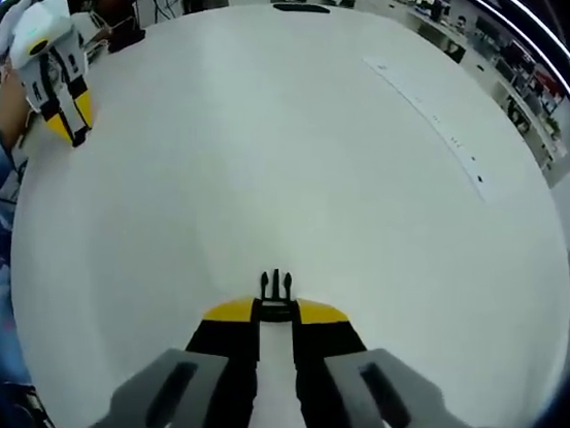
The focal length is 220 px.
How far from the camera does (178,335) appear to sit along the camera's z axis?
4.48 inches

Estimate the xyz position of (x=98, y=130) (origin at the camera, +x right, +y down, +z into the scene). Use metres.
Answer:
(-0.223, -0.098, 0.173)

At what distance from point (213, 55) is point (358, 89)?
0.720 feet

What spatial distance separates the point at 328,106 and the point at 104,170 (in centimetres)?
24.6

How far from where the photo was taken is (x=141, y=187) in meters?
0.15

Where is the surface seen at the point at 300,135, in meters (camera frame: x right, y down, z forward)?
(0.015, -0.073, 0.192)

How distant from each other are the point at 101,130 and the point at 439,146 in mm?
424

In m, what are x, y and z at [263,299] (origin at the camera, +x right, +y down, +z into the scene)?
(-0.013, 0.054, 0.129)

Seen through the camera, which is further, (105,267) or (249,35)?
(249,35)

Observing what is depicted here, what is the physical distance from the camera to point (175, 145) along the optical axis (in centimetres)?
17.3

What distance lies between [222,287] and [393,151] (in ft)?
0.67

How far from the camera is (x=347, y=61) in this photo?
0.28 m

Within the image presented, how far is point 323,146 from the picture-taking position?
19.0 cm

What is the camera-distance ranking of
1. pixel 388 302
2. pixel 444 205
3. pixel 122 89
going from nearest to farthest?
pixel 388 302 → pixel 444 205 → pixel 122 89

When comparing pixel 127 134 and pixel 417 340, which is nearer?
pixel 417 340

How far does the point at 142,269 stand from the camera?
0.418 ft

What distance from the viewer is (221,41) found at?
10.94 inches

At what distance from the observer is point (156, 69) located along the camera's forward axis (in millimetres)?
230

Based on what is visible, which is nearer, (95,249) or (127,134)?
(95,249)

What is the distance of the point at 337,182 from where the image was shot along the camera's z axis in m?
0.18

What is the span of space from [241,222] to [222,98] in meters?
0.15

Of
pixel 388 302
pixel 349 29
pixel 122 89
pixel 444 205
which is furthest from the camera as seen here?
pixel 349 29

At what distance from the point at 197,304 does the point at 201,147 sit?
0.423ft
